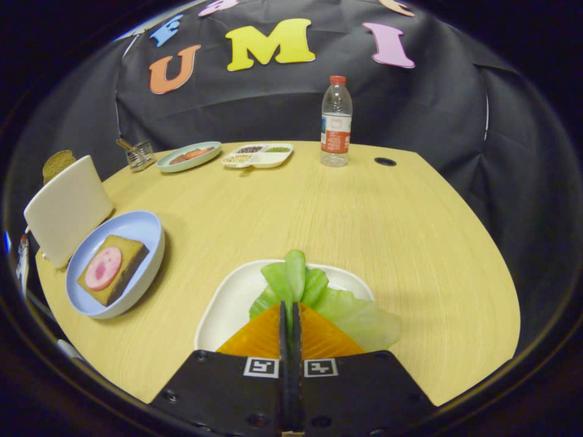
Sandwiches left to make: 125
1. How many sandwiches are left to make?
There are 125 sandwiches left to make.
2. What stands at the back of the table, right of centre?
A clear plastic bottle
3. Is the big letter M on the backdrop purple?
No, the letter M is yellow.
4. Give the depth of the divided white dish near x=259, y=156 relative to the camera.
46.7 cm
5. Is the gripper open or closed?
The gripper's fingers are nearly together, closed on a piece of green leaf.
